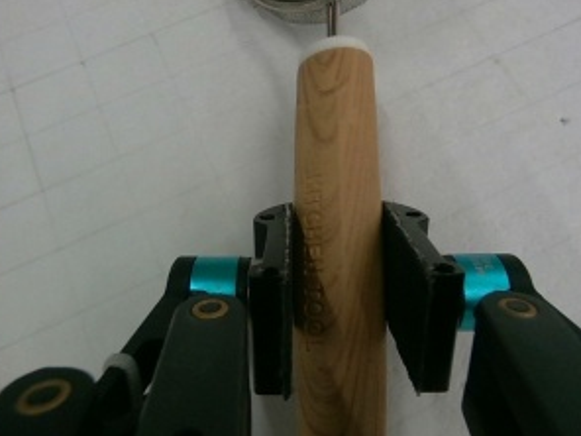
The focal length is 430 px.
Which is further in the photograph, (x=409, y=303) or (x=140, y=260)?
(x=140, y=260)

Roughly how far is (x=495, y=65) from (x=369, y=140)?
0.07 meters

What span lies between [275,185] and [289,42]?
5.0cm

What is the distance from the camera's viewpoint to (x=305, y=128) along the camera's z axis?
9.5 cm

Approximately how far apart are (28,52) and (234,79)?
0.228 feet

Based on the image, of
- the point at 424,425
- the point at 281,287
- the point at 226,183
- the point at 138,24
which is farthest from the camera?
the point at 138,24

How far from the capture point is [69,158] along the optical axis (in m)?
0.13

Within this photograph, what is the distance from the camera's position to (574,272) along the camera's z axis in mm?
109

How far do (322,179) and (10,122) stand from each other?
0.10m

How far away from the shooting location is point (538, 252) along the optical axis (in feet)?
0.37

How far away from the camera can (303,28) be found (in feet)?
0.46

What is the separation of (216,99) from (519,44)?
9.6 cm

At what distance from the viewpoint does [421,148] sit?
0.12 meters

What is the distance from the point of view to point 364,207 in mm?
86

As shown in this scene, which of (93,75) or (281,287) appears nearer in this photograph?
(281,287)

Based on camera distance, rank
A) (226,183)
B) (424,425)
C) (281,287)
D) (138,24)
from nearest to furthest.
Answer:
(281,287), (424,425), (226,183), (138,24)

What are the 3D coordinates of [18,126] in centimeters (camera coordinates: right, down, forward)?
(-8.3, -2.8, 13.0)

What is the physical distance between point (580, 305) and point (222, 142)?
0.344ft

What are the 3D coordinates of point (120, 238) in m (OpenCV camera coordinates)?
(-0.046, 0.006, 0.117)

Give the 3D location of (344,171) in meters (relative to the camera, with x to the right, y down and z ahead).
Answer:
(0.011, -0.009, 0.088)

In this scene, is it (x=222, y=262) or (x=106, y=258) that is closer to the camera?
(x=222, y=262)

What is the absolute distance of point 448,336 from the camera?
0.220 ft

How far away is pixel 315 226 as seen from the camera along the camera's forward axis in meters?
0.09
